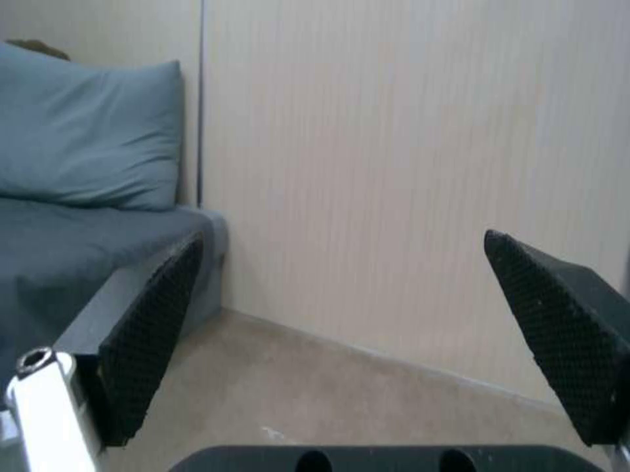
### Can you measure the spot at pixel (x=358, y=144) to the spot at pixel (x=138, y=203)?
A: 16 cm B: 35 cm C: 74 cm D: 157 cm
C

### Can you measure the spot at pixel (x=281, y=214) to the spot at pixel (x=143, y=158)?
A: 73 cm B: 48 cm
B

### Can you measure the spot at pixel (x=107, y=155) to the spot at pixel (x=423, y=56)?
A: 103 cm B: 55 cm
A

### I'm checking: the spot at pixel (x=107, y=155) further than 200 cm from the camera?
A: No B: Yes
A

### Please report the distance between the lens and the spot at pixel (x=143, y=158).
A: 232 cm B: 107 cm
B

### For the spot at pixel (x=281, y=214) and the spot at pixel (x=423, y=56), which is farther from the camera?
A: the spot at pixel (x=281, y=214) B: the spot at pixel (x=423, y=56)
A

